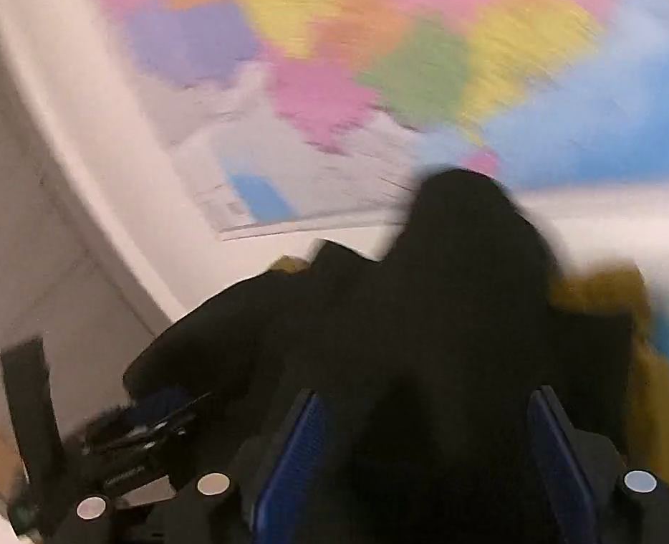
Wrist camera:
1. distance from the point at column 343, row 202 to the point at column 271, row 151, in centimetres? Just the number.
9.8
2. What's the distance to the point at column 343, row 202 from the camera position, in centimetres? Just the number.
42.5
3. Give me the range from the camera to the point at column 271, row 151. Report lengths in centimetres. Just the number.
45.0
